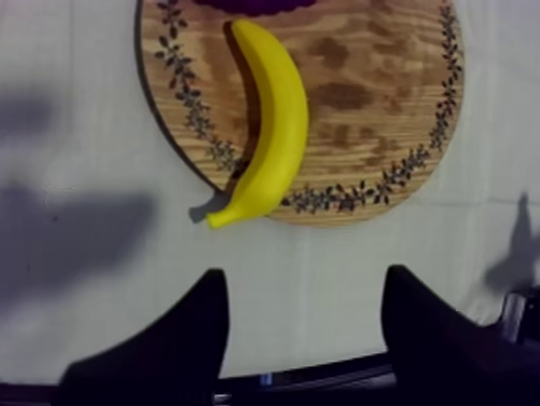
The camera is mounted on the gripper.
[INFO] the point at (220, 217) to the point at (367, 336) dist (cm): 20
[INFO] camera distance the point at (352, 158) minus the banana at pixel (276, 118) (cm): 6
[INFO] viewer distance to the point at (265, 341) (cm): 35
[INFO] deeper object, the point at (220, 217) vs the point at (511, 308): point at (511, 308)
